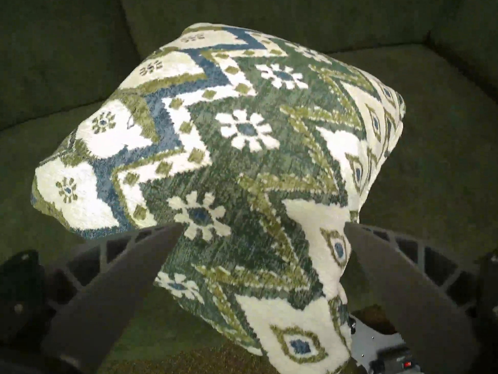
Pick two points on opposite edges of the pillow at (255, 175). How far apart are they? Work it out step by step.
Real size ~ 33.3 cm
Opposite edges: (173, 296), (334, 59)
Size in pixels = sqrt((334 - 173)**2 + (296 - 59)**2) = 287 px
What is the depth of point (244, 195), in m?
0.20
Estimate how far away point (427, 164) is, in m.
0.43
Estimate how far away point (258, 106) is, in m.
0.24
